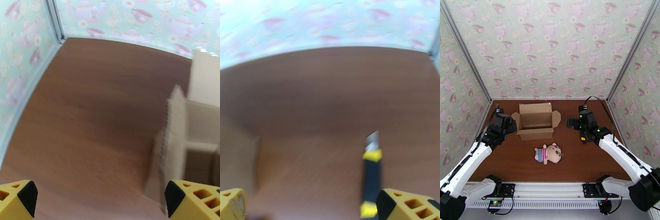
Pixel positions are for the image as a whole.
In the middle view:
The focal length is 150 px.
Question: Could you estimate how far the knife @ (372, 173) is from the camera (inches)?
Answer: around 9.9 in

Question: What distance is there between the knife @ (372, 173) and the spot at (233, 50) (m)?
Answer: around 0.578 m

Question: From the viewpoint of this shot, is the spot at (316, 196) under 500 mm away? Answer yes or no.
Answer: yes

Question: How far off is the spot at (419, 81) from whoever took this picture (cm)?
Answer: around 36.0 cm

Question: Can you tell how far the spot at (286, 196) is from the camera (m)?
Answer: around 0.251 m

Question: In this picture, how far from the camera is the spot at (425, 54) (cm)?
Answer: around 41.7 cm

